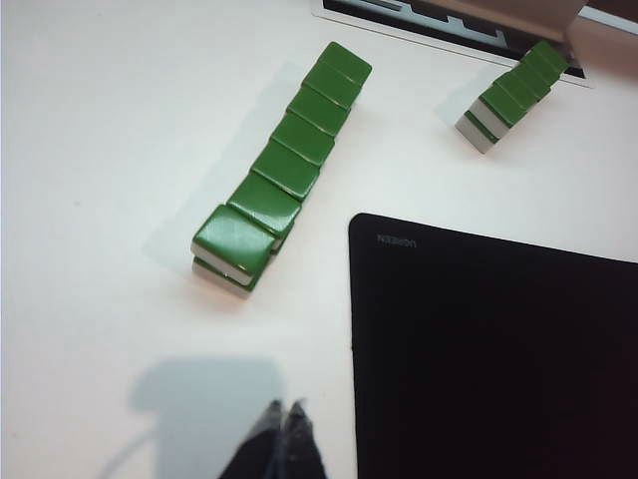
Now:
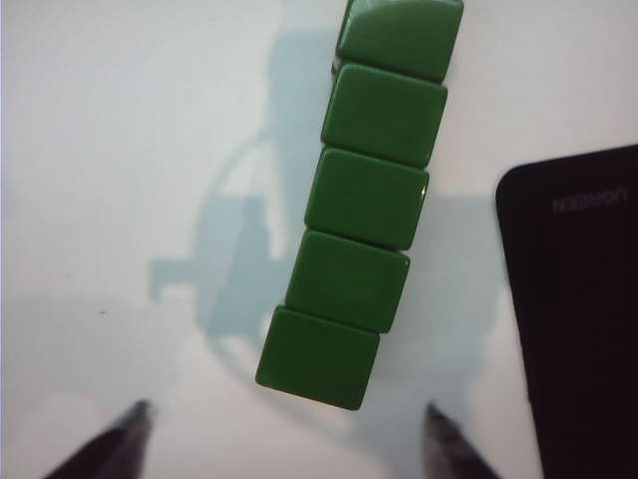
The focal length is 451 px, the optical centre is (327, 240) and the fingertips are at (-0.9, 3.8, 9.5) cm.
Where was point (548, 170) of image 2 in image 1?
[378, 219]
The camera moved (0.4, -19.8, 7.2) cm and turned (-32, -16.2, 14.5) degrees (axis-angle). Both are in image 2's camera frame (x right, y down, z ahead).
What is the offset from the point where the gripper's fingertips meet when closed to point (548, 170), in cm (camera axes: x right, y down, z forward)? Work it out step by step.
Match in image 1: (378, 219)
Lens distortion: small
With the camera's turn undone = (378, 219) rotated by (32, 16.2, -14.5) degrees = (498, -125)
Disparity in y = -125 - 170 = -295 px
Pixels from centre = -125 - 240 = -365 px
Depth = (focal length · move down - pixels from centre · move ahead) / disparity = (451 · (-19.8) - (-365) · 7.2) / (-295) = (-8929.8 - (-2628)) / (-295) = -6301.8 / (-295) = 21.4 cm
Right of the camera = (x - centre x) · depth / focal length = (548 - 327) · 21.4 / 451 = 10.5 cm
Down from the camera = (y - centre y) · depth / focal length = (170 - 240) · 21.4 / 451 = -3.3 cm
From the fingertips = (right, down, depth) - fingertips = (10.5, -3.3, 21.4) - (-0.9, 3.8, 9.5) = (11.4, -7.1, 11.9) cm
Between the fingers? no
